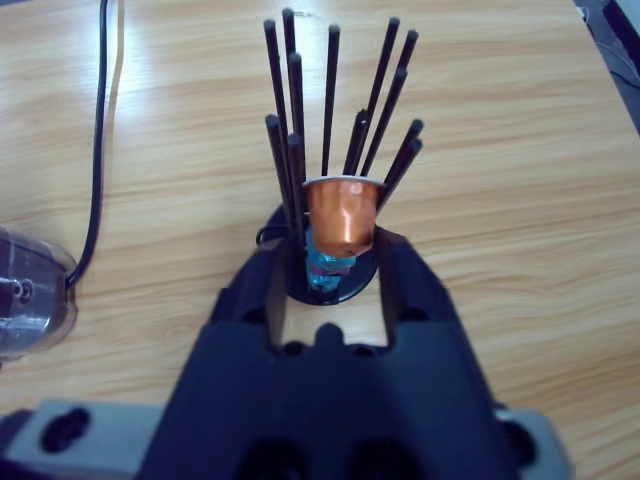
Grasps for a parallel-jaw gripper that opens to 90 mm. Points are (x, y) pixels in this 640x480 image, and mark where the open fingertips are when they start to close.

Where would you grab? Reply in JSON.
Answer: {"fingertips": [[306, 94], [350, 95]]}

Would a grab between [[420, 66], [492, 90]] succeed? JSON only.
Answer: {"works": false, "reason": "misses"}

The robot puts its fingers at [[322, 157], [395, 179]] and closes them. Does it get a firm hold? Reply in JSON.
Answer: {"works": false, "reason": "misses"}

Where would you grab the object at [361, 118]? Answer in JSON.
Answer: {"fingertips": [[345, 94], [413, 115]]}

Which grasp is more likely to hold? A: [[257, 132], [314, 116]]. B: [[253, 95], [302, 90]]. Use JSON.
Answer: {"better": "B", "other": "blocked"}

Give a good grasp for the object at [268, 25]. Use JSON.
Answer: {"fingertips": [[249, 103], [308, 94]]}

